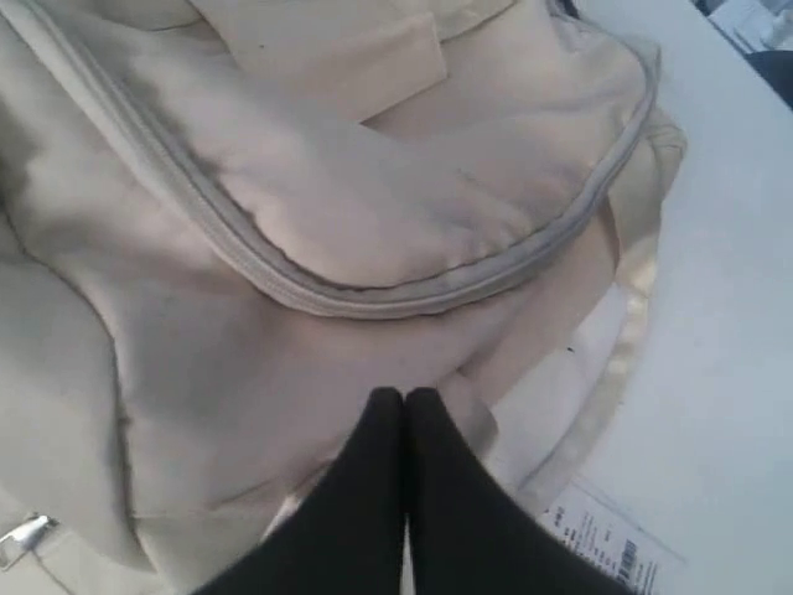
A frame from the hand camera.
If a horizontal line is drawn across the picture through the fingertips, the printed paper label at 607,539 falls below it.
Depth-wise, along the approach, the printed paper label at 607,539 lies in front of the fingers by 7.8 in.
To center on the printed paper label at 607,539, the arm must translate right.
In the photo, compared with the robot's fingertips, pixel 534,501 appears lower.
